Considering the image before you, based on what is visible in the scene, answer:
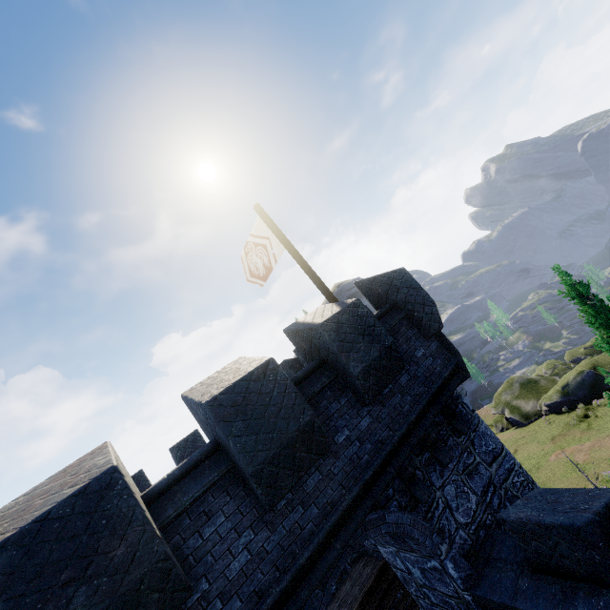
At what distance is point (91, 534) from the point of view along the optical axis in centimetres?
339

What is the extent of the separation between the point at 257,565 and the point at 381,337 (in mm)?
4278

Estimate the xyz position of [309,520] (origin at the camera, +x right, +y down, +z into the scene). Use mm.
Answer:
(66, 3343, 4723)

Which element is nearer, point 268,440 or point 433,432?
point 268,440

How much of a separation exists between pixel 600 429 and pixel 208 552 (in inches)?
1580

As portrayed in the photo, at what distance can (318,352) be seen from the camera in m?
6.27

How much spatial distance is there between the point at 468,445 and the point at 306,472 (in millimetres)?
4527

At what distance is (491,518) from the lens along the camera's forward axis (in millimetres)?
6477

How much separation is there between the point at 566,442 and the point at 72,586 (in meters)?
42.1

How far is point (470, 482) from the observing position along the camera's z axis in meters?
6.69

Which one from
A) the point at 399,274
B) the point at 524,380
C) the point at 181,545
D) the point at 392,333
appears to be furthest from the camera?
the point at 524,380

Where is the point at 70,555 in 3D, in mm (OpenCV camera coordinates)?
(-2507, 2669, 3254)

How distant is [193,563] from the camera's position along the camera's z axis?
157 inches

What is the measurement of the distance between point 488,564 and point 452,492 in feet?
3.92

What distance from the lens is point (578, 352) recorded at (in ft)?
183

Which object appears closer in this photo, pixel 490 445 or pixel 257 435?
pixel 257 435

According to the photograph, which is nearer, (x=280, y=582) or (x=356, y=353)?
(x=280, y=582)

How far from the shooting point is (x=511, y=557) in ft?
17.9

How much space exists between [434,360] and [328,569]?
4.72 meters

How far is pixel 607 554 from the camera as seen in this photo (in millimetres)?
3977

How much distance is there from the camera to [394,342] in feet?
21.3

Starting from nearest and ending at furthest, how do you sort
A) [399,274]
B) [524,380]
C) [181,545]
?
[181,545] → [399,274] → [524,380]

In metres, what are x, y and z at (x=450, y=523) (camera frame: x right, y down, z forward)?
(2.89, 4.36, 6.07)
